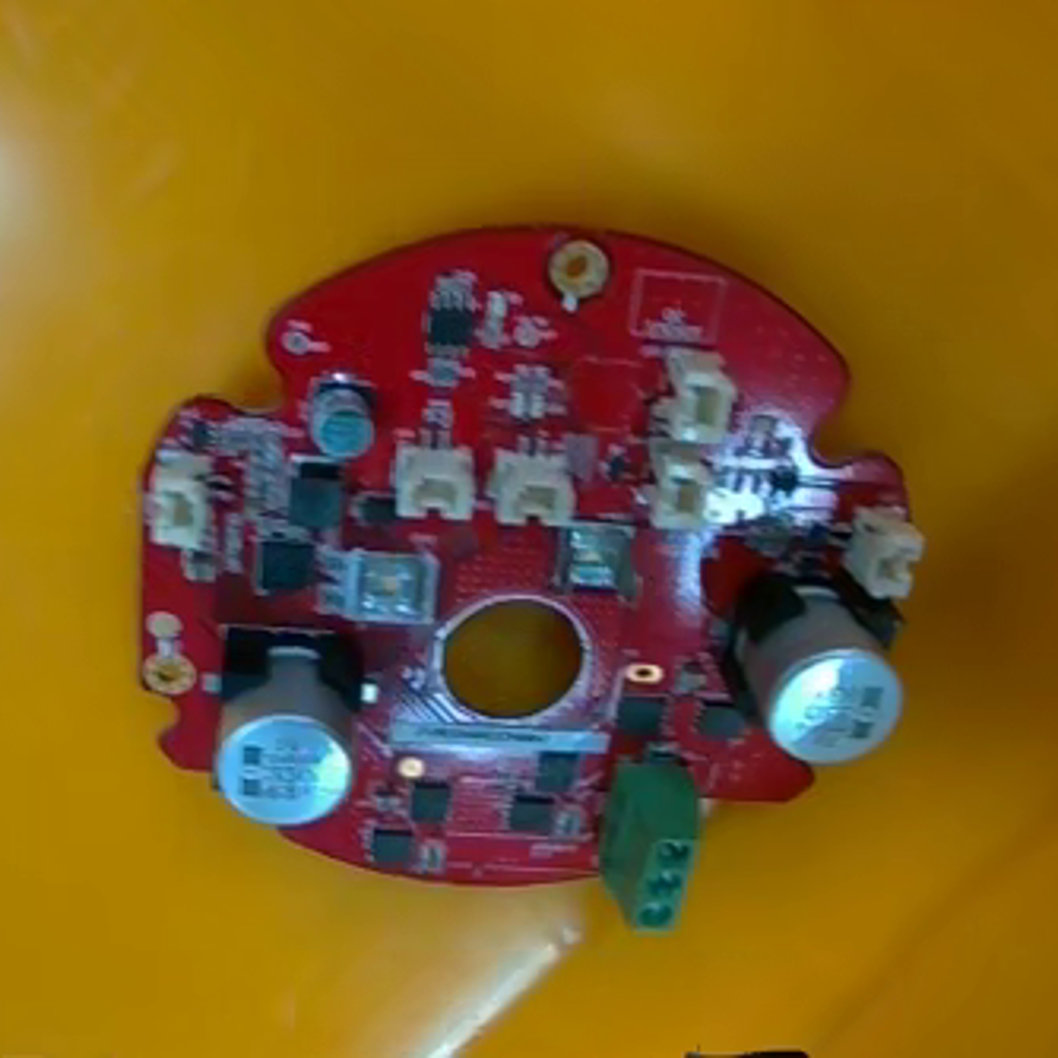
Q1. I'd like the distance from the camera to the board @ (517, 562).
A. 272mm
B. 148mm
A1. B

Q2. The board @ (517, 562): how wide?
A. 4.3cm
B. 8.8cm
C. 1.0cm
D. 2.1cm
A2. B

